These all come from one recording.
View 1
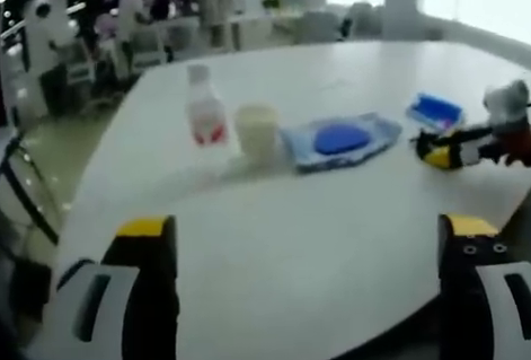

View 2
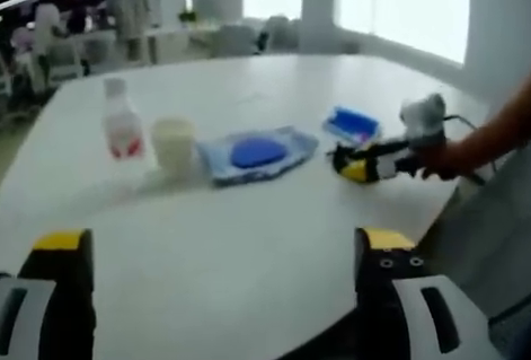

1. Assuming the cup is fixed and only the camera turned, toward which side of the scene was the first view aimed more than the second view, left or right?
left
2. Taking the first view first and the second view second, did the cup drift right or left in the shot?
left
